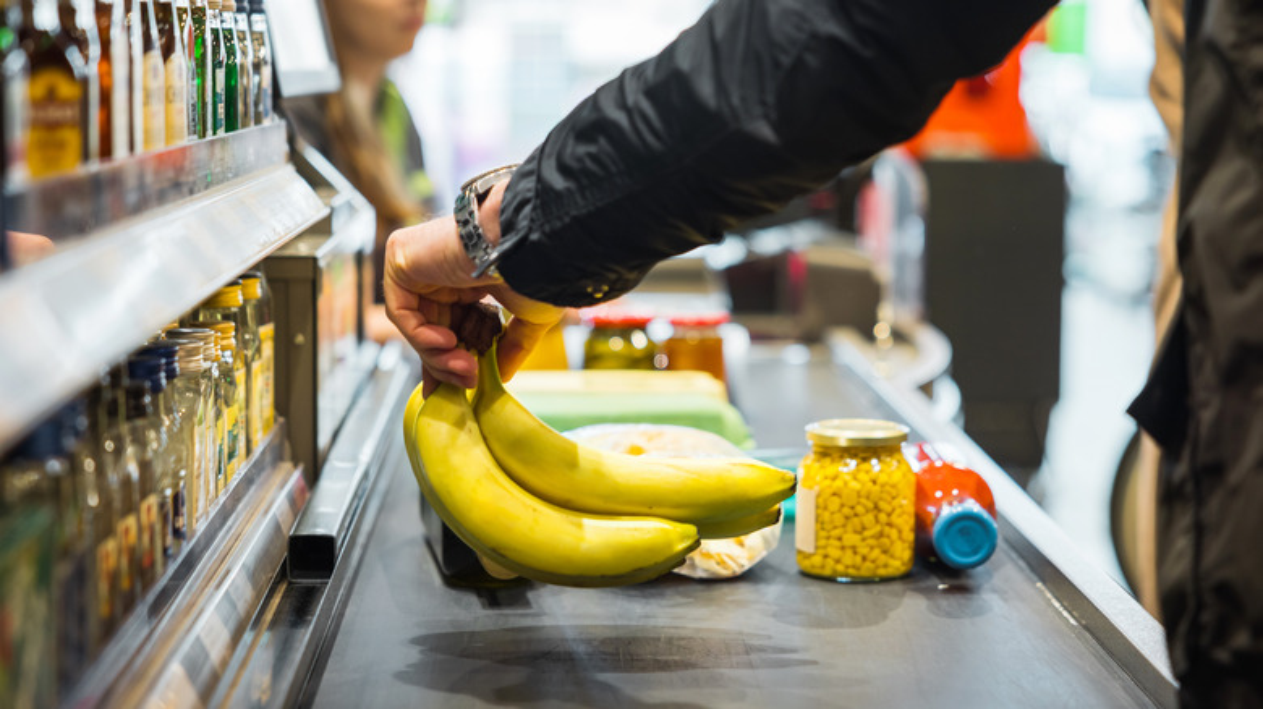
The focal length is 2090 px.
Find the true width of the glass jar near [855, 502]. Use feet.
0.2 feet

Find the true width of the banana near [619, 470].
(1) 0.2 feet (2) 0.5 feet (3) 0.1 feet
(3)

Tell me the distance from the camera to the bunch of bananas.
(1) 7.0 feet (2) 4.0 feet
(2)

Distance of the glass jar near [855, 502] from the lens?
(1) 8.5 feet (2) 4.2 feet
(2)

